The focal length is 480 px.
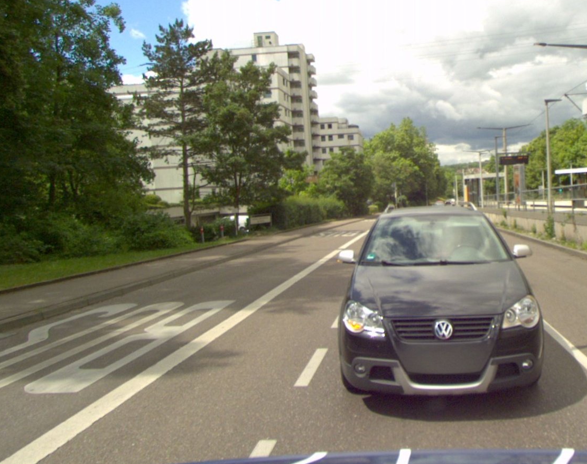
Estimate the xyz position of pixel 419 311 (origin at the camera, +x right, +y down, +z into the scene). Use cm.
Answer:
(99, 62, 361)

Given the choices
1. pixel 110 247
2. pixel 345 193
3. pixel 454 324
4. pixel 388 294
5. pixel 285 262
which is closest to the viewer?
pixel 454 324

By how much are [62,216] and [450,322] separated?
66.0 feet

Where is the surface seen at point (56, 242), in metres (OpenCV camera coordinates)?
(-7.92, 0.33, 19.54)

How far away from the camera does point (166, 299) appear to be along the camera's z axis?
33.1 ft

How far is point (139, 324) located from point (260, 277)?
4283 millimetres

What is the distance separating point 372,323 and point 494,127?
5397 cm

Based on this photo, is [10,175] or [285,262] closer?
[285,262]

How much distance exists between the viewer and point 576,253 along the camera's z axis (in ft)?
38.0

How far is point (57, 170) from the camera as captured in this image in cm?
1855

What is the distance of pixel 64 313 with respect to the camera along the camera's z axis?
28.9ft

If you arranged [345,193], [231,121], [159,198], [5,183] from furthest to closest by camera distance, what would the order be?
1. [159,198]
2. [345,193]
3. [231,121]
4. [5,183]

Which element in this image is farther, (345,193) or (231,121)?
(345,193)

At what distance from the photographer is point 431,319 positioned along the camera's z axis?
3405mm

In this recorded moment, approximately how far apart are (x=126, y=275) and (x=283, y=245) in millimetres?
8835

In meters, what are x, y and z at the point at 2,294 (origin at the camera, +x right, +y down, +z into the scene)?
(-5.13, 1.12, 10.57)

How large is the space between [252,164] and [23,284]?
16.2 metres

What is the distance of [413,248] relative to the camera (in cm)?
565

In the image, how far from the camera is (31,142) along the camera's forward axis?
17.7 meters

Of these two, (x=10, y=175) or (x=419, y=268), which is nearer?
(x=419, y=268)

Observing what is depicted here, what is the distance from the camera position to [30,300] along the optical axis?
10154 mm

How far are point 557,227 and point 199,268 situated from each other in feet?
36.5

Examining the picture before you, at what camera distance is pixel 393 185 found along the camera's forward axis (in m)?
70.8
